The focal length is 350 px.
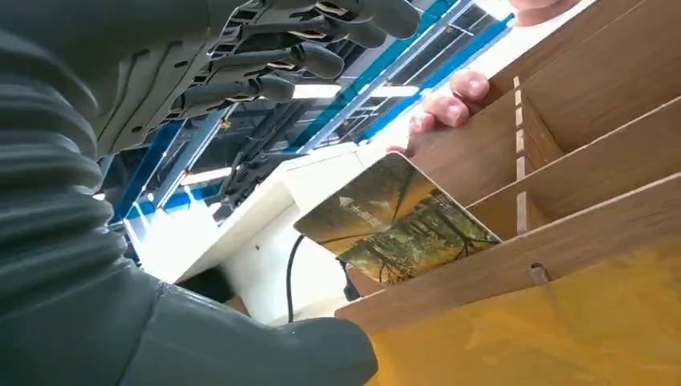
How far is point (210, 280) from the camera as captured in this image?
1.07 meters

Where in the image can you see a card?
(397, 221)

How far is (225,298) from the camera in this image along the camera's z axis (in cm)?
106.7
